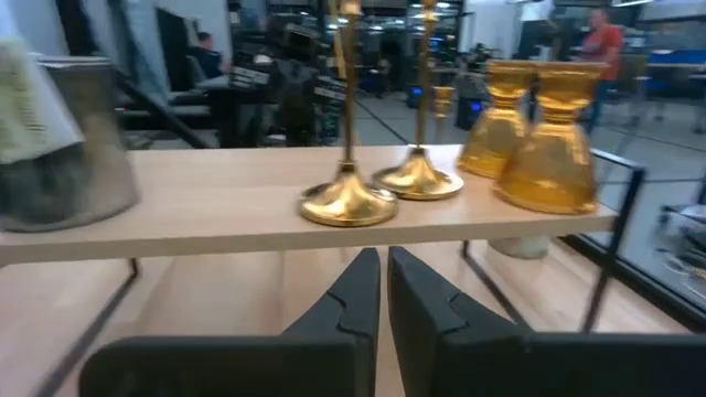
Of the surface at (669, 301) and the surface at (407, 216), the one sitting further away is the surface at (669, 301).
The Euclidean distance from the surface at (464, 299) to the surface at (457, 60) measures 211.0 in.
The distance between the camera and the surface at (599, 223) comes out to 9.1 in.
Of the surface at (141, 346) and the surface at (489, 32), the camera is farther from the surface at (489, 32).
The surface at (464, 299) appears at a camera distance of 2.8 in.
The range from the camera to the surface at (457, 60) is 191.4 in.
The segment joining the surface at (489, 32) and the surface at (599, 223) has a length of 197.1 in.
